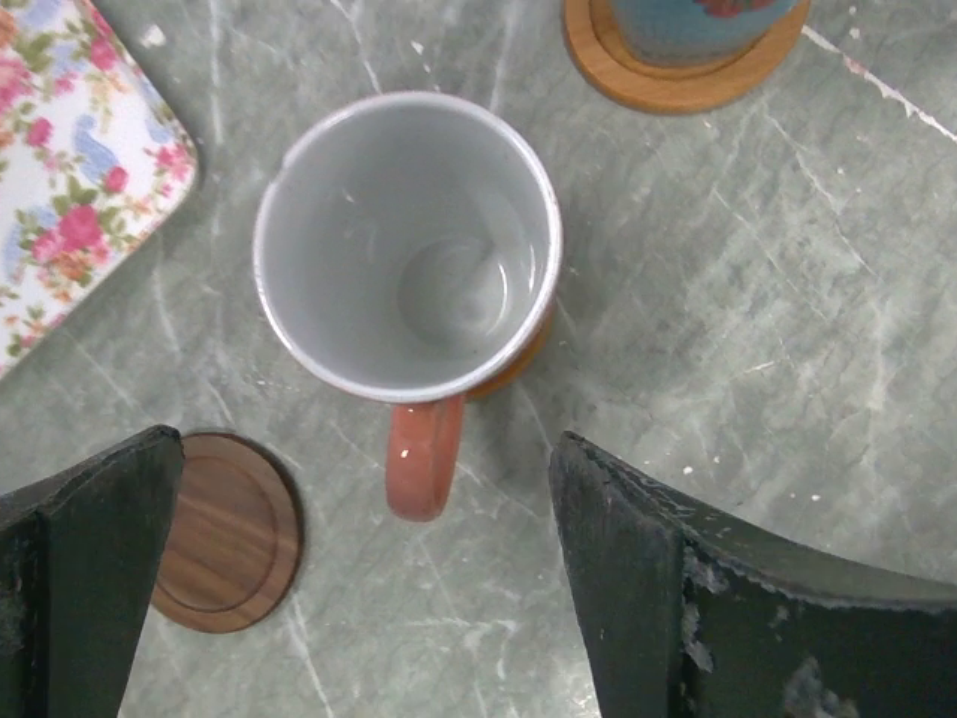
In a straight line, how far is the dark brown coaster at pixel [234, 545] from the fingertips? 0.165 m
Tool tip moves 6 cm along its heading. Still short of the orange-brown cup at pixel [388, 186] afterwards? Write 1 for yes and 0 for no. 1
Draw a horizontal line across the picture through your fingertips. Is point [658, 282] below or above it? above
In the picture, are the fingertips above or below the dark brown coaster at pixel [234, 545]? above
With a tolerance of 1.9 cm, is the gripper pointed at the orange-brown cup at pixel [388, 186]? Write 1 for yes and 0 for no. 1
